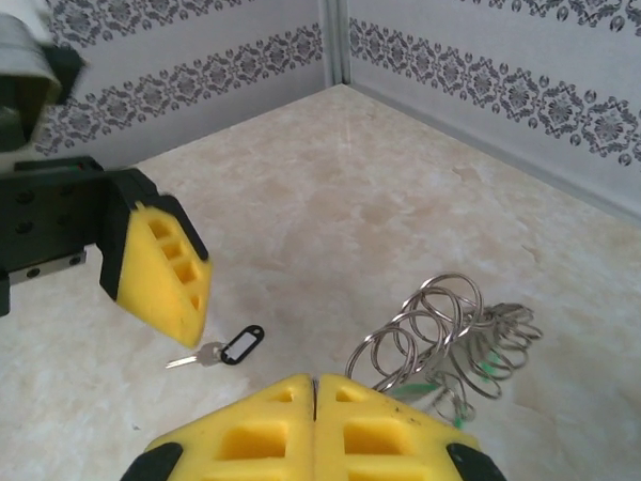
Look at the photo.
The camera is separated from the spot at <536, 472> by 295 millimeters.
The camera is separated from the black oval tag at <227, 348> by 393 millimeters.
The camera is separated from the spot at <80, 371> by 393 millimeters.
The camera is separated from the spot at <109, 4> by 592 millimeters.
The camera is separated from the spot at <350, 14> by 767 millimeters.
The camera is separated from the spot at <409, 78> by 712 millimeters.
